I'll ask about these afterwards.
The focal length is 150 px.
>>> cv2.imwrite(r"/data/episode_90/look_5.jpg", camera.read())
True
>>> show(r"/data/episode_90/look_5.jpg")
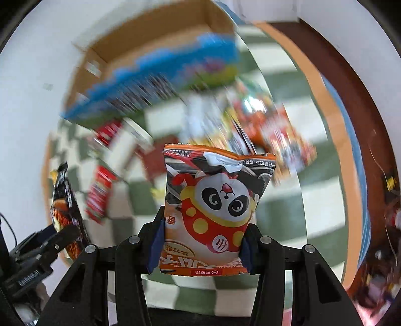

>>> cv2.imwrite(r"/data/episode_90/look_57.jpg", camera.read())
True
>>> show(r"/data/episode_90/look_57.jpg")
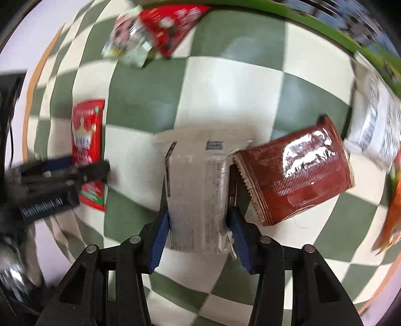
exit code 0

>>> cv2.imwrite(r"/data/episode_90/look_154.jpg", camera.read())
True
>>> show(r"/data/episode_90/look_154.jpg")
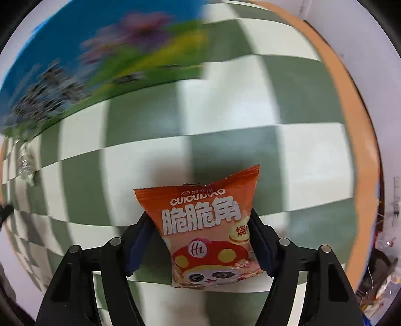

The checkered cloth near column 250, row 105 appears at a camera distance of 115 mm.
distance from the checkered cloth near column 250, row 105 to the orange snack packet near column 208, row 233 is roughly 101 mm
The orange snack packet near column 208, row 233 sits 84 mm from the camera.
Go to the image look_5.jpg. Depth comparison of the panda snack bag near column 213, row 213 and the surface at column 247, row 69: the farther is the surface at column 247, row 69.
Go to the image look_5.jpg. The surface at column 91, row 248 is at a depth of 61 mm.
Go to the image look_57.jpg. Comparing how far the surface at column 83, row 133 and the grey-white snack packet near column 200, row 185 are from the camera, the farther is the surface at column 83, row 133.
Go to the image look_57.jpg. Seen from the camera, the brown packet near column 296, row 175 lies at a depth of 94 mm.
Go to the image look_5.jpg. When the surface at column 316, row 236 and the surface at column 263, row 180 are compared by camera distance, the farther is the surface at column 316, row 236.
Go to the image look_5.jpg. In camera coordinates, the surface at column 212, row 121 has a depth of 245 mm.
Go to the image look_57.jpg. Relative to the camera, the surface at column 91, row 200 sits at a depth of 159 mm.
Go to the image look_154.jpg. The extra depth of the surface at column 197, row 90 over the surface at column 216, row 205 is 34 mm.
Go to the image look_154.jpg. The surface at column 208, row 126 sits 118 mm from the camera.
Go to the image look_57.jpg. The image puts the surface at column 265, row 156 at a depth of 98 mm.
